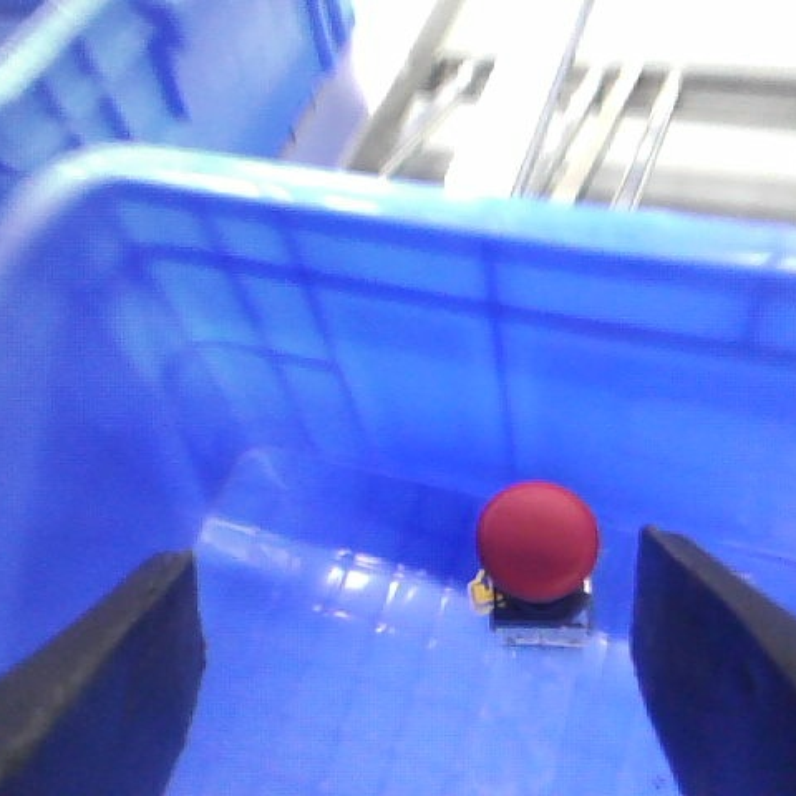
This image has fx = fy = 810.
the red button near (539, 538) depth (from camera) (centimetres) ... 24.7
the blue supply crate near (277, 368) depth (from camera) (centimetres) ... 30.9
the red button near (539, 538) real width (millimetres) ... 36
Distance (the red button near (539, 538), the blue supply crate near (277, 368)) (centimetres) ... 12.1
